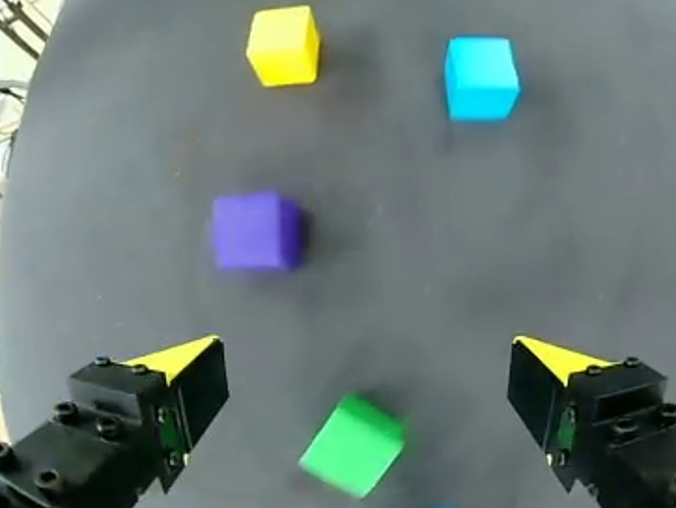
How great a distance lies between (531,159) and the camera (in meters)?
0.18

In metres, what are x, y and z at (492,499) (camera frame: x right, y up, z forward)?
(0.070, -0.123, 0.155)

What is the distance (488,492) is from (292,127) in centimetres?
20.9

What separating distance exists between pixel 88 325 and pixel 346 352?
6.10 inches

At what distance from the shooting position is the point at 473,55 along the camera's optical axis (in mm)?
158

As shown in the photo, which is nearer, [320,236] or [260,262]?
[260,262]

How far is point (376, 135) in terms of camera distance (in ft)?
0.62

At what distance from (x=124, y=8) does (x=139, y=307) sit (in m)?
0.24

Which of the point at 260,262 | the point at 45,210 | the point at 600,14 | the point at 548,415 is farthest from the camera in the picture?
the point at 45,210

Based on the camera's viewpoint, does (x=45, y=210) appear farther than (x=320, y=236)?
Yes

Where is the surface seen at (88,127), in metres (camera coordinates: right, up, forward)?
(-0.175, 0.079, 0.223)

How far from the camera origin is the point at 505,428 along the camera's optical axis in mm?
160

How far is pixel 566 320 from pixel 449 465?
8.8 cm

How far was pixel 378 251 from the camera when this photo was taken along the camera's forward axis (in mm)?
182

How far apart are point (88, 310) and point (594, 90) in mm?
322

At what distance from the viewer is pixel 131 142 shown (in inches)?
8.43

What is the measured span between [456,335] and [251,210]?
0.10 metres

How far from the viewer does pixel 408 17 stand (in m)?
0.20

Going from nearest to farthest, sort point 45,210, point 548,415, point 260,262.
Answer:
1. point 548,415
2. point 260,262
3. point 45,210

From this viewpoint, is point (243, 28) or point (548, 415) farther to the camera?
point (243, 28)

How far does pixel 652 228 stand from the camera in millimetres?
159

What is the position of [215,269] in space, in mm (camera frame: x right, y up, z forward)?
(-62, -9, 193)

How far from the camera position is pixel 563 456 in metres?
0.07
